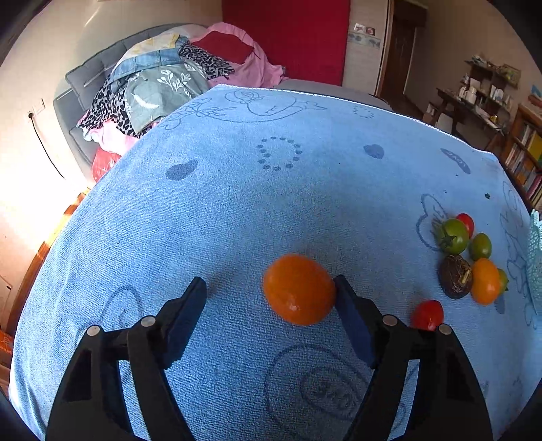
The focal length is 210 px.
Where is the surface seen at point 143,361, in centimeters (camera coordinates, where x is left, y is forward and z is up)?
(4.1, 4.7, -4.4)

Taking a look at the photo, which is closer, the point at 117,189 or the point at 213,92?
the point at 117,189

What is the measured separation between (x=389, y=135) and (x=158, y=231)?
0.342 meters

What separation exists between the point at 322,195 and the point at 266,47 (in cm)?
303.7

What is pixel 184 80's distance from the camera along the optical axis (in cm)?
68.2

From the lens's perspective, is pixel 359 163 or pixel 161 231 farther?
pixel 359 163

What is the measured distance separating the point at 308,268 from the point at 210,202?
0.105 meters

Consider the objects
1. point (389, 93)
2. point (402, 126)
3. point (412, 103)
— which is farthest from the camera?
point (389, 93)

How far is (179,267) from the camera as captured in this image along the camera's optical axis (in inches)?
5.30

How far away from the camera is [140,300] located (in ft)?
0.381

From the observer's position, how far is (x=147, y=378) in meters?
0.041

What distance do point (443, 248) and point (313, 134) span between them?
20.3 cm

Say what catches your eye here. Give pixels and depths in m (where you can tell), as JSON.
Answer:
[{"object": "big green tomato", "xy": [454, 236]}, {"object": "orange", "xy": [299, 289], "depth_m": 0.099}, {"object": "dark brown fruit", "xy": [456, 276]}, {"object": "small red tomato", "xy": [428, 314], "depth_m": 0.097}, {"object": "blue towel", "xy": [271, 176], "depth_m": 0.194}, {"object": "orange-coloured tomato", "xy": [485, 281]}]

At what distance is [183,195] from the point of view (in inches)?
6.94

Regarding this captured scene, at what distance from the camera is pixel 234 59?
45.29 inches

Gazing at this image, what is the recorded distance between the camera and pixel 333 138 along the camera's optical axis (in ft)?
0.806

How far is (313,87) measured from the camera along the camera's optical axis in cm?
158.7

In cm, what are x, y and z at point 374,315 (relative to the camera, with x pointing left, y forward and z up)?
(-4.4, 7.4, -3.9)
